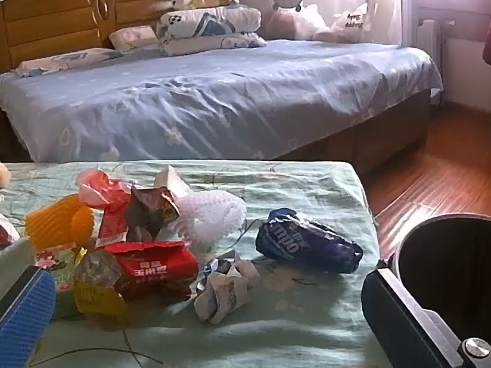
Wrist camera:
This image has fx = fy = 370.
| the blue bag aperture needed (millimeters) | 45 |
| the crumpled paper ball z distance from camera (millimeters) | 284 |
| distance the crumpled paper ball located at column 223, row 289 to the red packet located at column 160, row 268 (millimeters) | 59 |
| distance between the white-rimmed bin located at column 488, row 292 and the blue bag located at column 306, row 241 (millimeters) | 239 |
